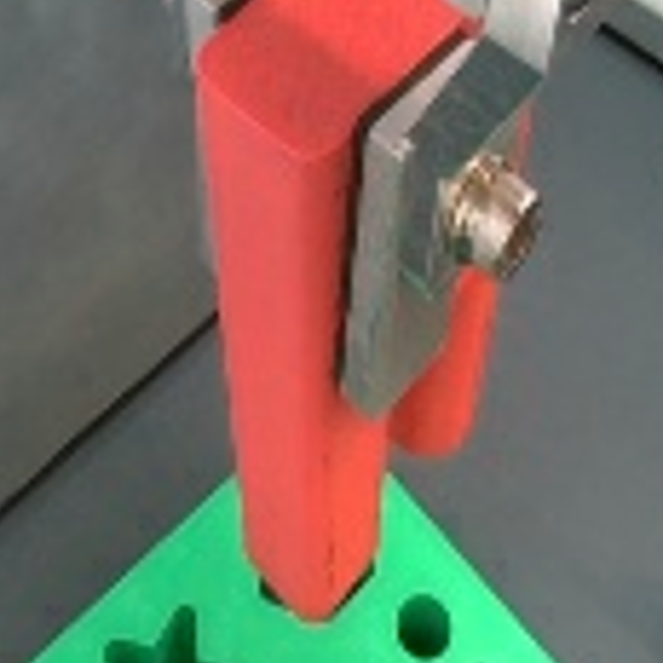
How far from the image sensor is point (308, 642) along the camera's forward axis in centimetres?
35.1

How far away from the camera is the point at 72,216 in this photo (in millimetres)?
455

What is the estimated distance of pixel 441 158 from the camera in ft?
0.38

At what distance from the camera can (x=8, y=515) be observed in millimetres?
438

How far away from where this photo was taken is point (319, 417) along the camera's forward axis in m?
0.15

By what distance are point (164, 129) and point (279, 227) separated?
370mm

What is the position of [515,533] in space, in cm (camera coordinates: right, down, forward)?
(8.8, 7.3, 43.7)

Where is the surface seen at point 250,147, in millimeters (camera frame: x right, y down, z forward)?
(-11, -18, 125)

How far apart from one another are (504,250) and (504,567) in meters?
0.33

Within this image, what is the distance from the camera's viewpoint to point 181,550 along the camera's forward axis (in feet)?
1.22

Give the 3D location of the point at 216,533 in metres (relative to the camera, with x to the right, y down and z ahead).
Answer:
(-0.049, 0.064, 0.376)

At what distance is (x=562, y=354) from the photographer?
495 millimetres

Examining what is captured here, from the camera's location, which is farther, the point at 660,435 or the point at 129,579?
the point at 660,435

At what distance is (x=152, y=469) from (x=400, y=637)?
148mm

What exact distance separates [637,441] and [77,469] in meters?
0.28

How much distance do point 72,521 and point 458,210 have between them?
0.36 metres

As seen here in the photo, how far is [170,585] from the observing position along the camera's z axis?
0.36 metres

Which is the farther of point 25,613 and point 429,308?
point 25,613

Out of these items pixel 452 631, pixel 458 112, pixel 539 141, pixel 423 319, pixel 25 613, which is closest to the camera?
pixel 458 112

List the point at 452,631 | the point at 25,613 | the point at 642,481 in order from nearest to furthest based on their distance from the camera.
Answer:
the point at 452,631 < the point at 25,613 < the point at 642,481

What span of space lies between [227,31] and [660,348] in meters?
0.42

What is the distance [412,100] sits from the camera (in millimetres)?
121

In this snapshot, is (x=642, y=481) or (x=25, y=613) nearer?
(x=25, y=613)
